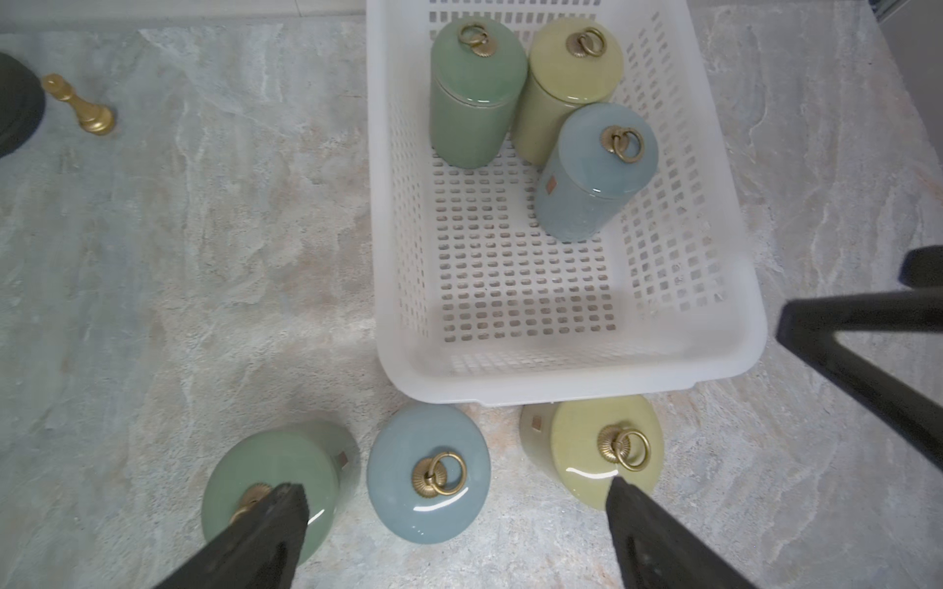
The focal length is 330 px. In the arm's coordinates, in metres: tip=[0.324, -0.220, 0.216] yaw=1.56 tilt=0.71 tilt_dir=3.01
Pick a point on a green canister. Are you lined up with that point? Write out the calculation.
Green canister: at (475, 101)
Where the gripper would land if lowered straight down: (441, 439)
Offset right in the image ≈ 0.024 m
Offset up in the image ≈ 0.235 m
Image right, in the arm's axes = (cos(yaw), sin(yaw)) = (cos(1.56), sin(1.56)) = (0.011, 1.000)
Image up, in the arm's axes = (-sin(yaw), cos(yaw)) = (-1.000, 0.011)
Move = offset right × image right + offset up × image up = 0.024 × (0.011, 1.000) + 0.235 × (-1.000, 0.011) = (-0.235, 0.027) m
Goal = tip + move = (0.324, -0.220) + (-0.235, 0.027) = (0.089, -0.193) m
Distance to move = √((-0.235)² + 0.027²) = 0.237 m
Lined up (within 0.02 m)? 0.237 ≥ 0.02, so no
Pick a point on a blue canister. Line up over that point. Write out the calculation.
Blue canister: at (593, 179)
Where the gripper would land if lowered straight down: (441, 439)
Offset right in the image ≈ 0.115 m
Offset up in the image ≈ 0.174 m
Image right, in the arm's axes = (cos(yaw), sin(yaw)) = (cos(1.56), sin(1.56)) = (0.011, 1.000)
Image up, in the arm's axes = (-sin(yaw), cos(yaw)) = (-1.000, 0.011)
Move = offset right × image right + offset up × image up = 0.115 × (0.011, 1.000) + 0.174 × (-1.000, 0.011) = (-0.173, 0.117) m
Goal = tip + move = (0.324, -0.220) + (-0.173, 0.117) = (0.151, -0.103) m
Distance to move = √((-0.173)² + 0.117²) = 0.209 m
Lined up already (within 0.02 m)? 0.209 ≥ 0.02, so no
